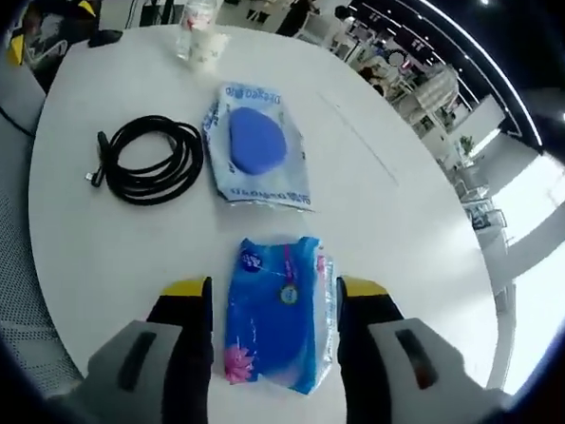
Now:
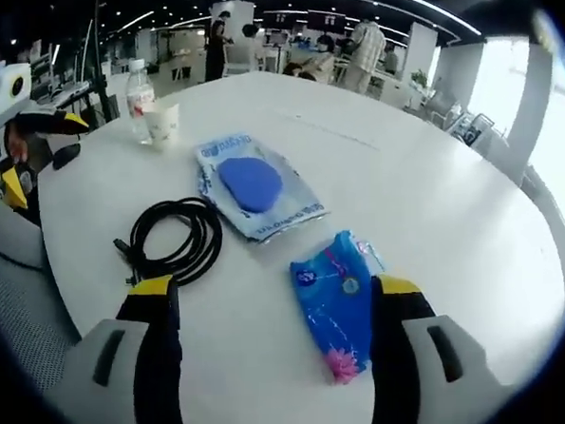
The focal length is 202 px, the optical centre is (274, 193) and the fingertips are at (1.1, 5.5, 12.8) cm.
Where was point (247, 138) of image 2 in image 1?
[277, 99]
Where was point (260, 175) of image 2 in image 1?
[268, 139]
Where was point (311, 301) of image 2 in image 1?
[242, 288]
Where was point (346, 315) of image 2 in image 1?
[269, 319]
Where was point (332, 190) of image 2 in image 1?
[328, 192]
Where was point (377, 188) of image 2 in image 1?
[372, 215]
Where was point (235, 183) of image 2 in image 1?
[239, 134]
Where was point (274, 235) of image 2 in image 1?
[243, 202]
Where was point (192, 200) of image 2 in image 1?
[188, 127]
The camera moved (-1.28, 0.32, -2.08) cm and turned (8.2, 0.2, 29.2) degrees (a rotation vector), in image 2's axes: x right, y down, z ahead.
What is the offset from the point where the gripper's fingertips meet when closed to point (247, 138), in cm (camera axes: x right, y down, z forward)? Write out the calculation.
Same point in image 1: (277, 99)
Lens distortion: small
Corrected for the turn = (277, 99) rotated by (-8.2, -0.2, -29.2) degrees = (239, 141)
Disparity in x = 239 − 247 = -8 px, too small to triangulate
Estimated depth ≈ 33.9 cm
Right of the camera ≈ -4.7 cm
Down from the camera ≈ -9.5 cm
Offset = (right, down, depth) − fingertips = (-4.7, -9.5, 33.9) − (1.1, 5.5, 12.8) = (-5.8, -15.0, 21.1) cm
If I closed now, would that point be between the fingertips? no
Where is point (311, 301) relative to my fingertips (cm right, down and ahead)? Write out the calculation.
Same point in image 1: (242, 288)
Lens distortion: too large to triangulate
Estimated depth ≈ 15.5 cm
Right of the camera ≈ 3.2 cm
Down from the camera ≈ 9.5 cm
Offset = (right, down, depth) − fingertips = (3.2, 9.5, 15.5) − (1.1, 5.5, 12.8) = (2.1, 4.0, 2.7) cm
If I closed now, would that point be between the fingertips? no
